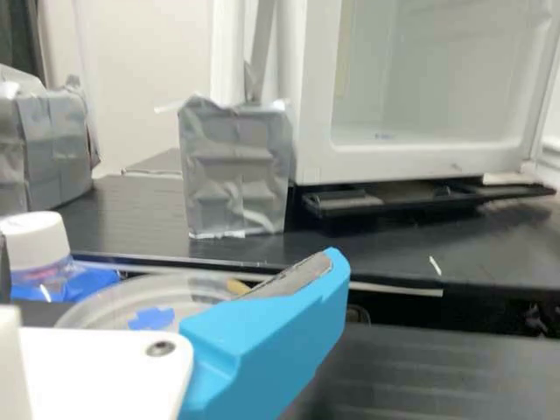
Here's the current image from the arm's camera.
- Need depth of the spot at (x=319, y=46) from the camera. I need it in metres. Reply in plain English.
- About 0.333m from the camera.
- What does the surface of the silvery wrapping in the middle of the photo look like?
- It looks wrinkled and creased, with a slight shine.
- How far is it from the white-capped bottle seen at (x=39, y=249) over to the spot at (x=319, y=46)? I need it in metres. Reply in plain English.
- Roughly 0.264m in a straight line.
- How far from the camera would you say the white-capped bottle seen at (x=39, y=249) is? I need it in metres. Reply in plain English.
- Somewhere near 0.240m.
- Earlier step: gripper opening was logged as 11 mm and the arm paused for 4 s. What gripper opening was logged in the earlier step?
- The gripper opening was logged as 11 mm.
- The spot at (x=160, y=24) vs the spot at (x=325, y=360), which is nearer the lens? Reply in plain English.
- The spot at (x=325, y=360) is nearer the lens.
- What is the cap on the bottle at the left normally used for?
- It is used to close the bottle so its contents don't spill.
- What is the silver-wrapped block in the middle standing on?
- A dark tabletop
